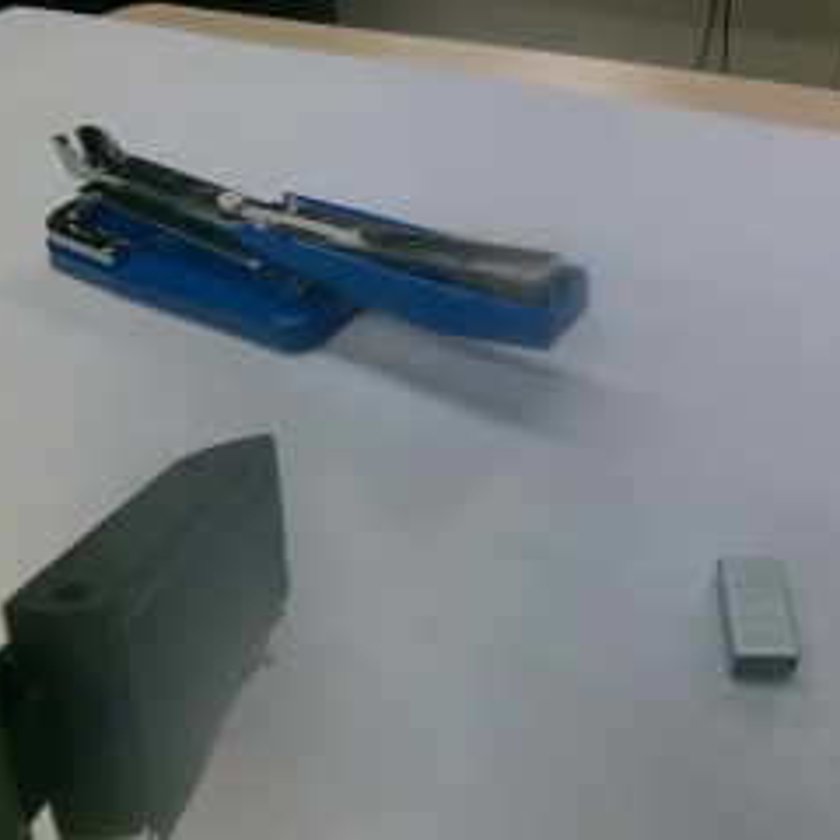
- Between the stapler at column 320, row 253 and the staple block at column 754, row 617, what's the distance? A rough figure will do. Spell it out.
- Fifteen centimetres
